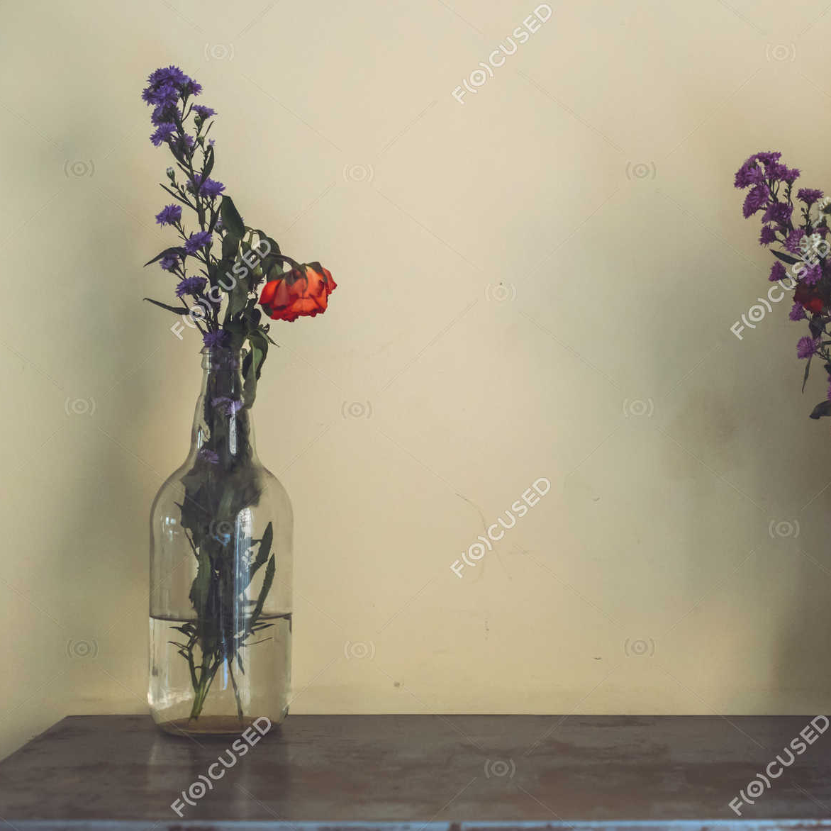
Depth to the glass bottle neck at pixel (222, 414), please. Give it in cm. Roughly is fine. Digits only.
106
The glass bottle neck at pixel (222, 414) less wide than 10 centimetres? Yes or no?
yes
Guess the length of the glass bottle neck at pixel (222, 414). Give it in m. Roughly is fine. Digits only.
0.09
